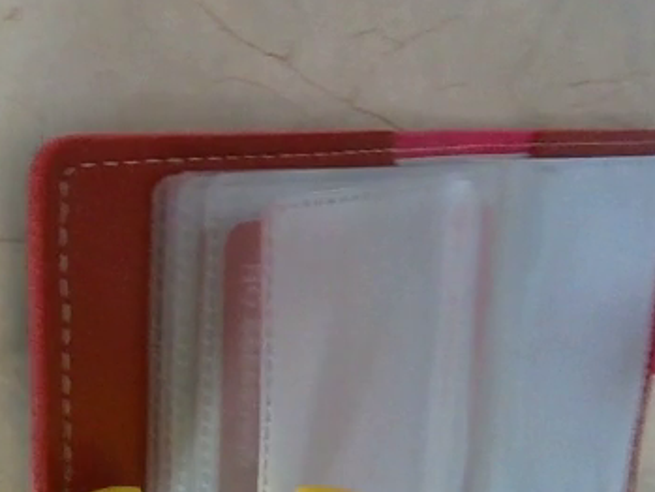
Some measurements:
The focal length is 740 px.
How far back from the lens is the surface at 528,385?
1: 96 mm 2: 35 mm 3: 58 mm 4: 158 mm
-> 4
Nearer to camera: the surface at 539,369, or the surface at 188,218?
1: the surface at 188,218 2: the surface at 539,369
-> 1
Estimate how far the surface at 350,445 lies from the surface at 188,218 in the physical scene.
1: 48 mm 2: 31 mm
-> 1
